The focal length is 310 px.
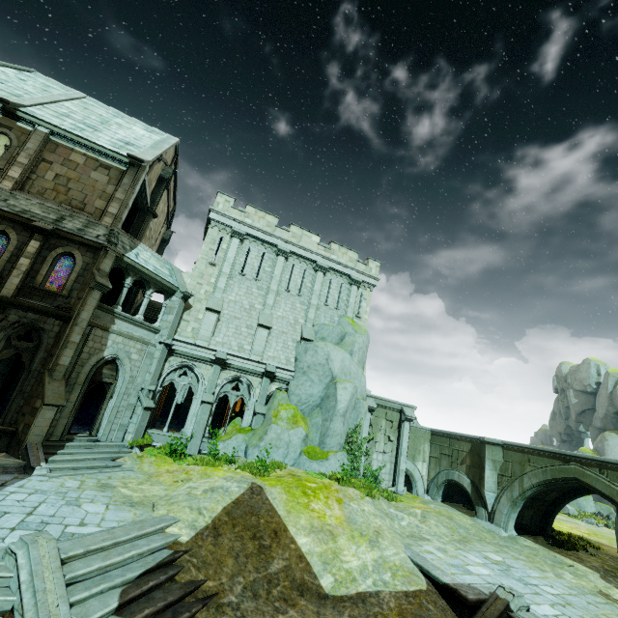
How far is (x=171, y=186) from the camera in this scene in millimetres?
26938

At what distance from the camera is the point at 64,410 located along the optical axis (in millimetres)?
13305

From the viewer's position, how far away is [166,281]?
17.7 m

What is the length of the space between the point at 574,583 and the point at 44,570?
17.7 metres

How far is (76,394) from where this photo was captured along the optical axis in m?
13.7

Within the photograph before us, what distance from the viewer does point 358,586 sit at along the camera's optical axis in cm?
942

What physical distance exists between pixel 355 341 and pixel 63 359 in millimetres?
16366

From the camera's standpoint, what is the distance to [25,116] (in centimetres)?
1534

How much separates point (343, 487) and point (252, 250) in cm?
1559

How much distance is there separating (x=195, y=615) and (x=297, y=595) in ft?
9.86

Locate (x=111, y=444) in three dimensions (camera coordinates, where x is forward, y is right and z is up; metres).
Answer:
(14.90, -9.52, -6.54)

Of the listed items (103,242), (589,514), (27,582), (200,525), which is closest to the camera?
(27,582)

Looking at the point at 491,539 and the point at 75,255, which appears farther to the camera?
the point at 491,539

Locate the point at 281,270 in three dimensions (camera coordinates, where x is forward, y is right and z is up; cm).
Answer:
(2225, -198, 275)

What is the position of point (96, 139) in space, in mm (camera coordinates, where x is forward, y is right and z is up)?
(16734, -11531, 9178)

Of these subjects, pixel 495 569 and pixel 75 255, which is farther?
pixel 75 255

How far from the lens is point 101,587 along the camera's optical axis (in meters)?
6.47

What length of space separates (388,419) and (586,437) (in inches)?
2119

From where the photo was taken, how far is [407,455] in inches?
907

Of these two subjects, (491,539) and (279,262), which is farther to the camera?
(279,262)

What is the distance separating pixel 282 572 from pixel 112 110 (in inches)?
1092

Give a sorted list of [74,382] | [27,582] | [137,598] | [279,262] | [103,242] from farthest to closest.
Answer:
1. [279,262]
2. [103,242]
3. [74,382]
4. [137,598]
5. [27,582]

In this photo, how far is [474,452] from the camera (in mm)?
20578
